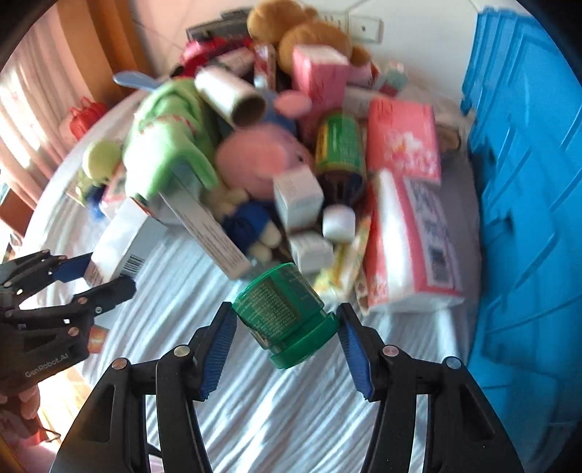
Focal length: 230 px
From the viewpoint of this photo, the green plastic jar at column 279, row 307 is 0.094 metres away.
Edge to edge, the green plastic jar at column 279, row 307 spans 0.035 metres.
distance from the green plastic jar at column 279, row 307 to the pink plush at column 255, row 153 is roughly 0.124 metres
